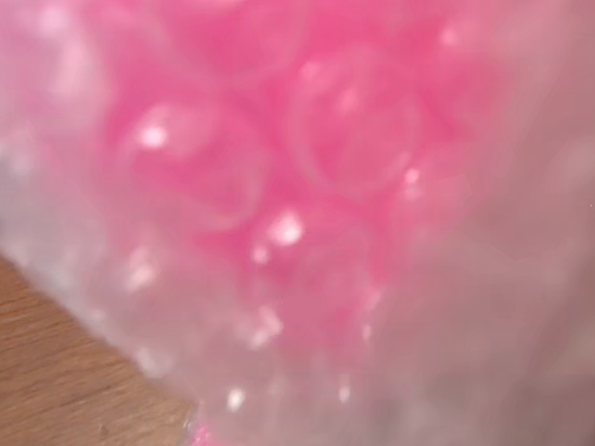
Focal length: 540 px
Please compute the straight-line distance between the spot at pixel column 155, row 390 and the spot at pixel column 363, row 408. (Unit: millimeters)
143 mm
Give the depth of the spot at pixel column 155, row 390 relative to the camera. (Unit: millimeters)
200 mm
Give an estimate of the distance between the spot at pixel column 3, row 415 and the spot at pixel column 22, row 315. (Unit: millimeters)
34 mm
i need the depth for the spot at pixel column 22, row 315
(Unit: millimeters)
232 mm
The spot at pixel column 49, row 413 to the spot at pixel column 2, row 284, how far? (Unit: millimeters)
62 mm
